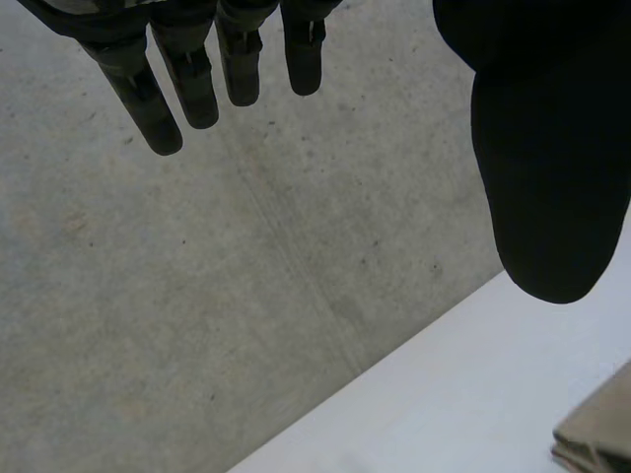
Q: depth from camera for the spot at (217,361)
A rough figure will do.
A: 57 cm, roughly.
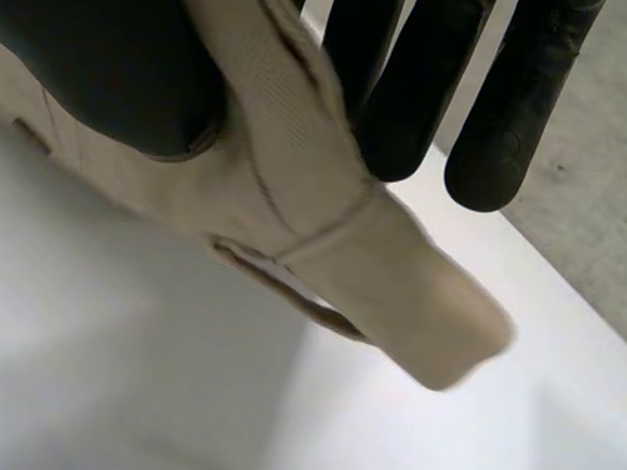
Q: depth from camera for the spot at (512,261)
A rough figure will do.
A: 55 cm, roughly.
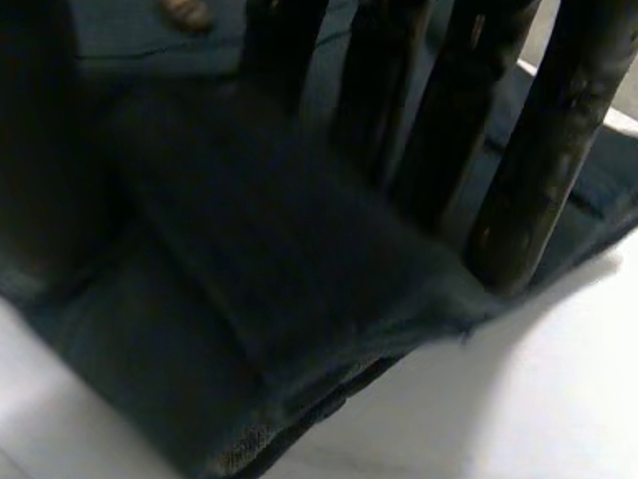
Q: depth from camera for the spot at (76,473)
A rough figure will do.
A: 9 cm, roughly.
